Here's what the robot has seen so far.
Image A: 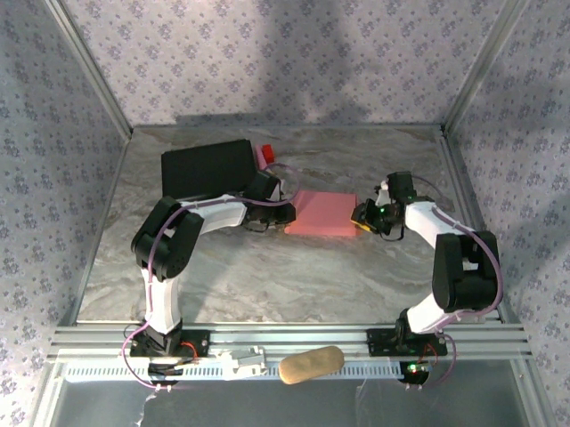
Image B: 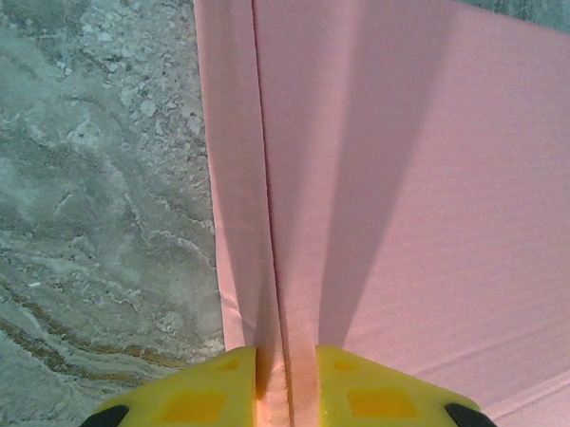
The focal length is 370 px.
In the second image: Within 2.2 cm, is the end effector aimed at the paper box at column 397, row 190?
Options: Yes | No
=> No
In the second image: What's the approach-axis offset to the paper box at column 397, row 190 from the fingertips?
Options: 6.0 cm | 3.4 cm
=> 6.0 cm
